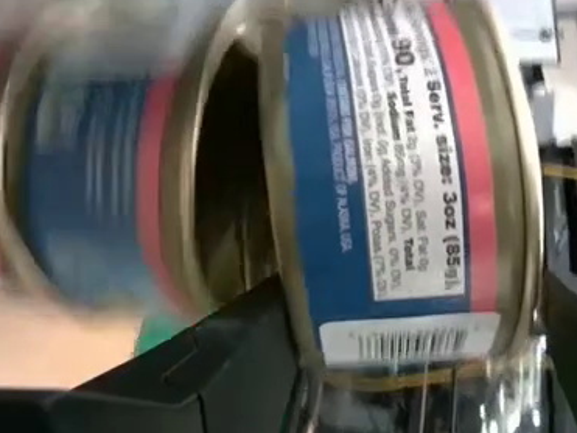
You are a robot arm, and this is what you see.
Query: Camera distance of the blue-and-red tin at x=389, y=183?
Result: Roughly 85 millimetres.
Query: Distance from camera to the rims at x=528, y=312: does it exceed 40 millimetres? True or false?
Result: True.
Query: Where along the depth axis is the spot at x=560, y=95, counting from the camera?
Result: Roughly 3573 millimetres.
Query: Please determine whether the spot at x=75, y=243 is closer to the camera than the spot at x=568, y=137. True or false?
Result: True.
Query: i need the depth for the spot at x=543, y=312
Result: Roughly 87 millimetres.
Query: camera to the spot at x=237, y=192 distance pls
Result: Roughly 107 millimetres.
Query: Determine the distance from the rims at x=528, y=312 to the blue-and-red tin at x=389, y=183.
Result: Roughly 36 millimetres.
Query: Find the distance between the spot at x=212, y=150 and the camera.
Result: Roughly 102 millimetres.
